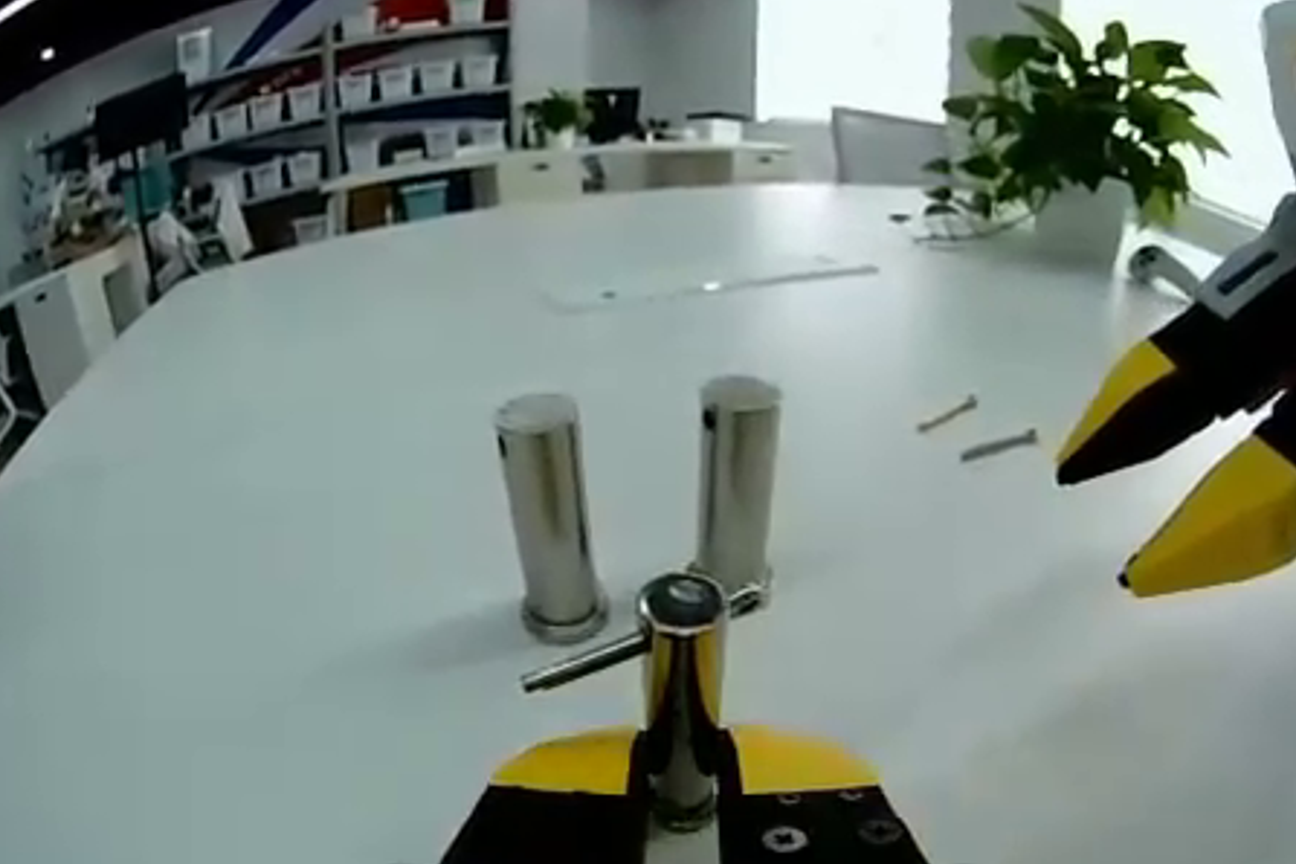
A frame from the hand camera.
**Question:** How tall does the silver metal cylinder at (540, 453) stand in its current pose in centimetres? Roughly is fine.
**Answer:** 6 cm.

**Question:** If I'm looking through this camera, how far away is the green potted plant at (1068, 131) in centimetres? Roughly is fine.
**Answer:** 56 cm.

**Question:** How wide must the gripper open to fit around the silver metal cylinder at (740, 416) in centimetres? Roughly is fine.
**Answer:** 2 cm.

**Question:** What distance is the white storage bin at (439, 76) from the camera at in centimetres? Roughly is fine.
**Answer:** 394 cm.

